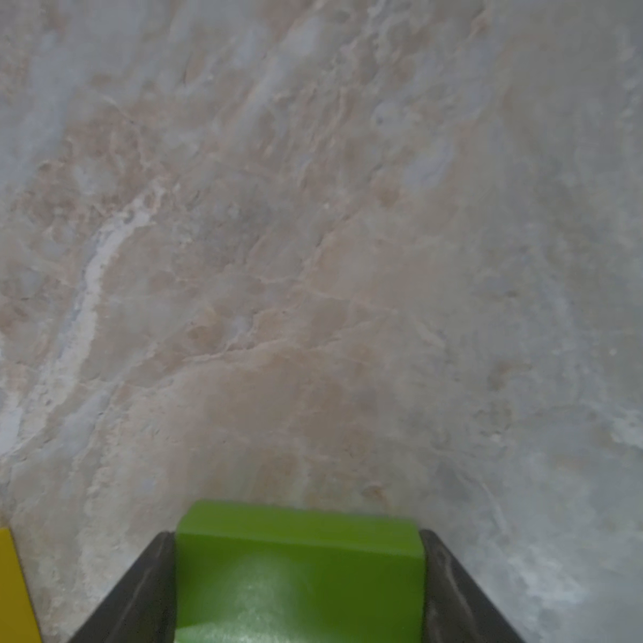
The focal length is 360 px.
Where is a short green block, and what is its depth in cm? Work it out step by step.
Location: (283, 574)
Endpoints: (176, 572), (424, 572)
Apparent span = 424 - 176 = 248 px
Actual span ≈ 5.7 cm
Depth = focal length × actual span / apparent span = 360 × 5.7 / 248 = 8.3 cm
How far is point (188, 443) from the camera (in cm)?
10.4
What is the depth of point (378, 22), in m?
0.09
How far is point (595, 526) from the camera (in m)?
0.09
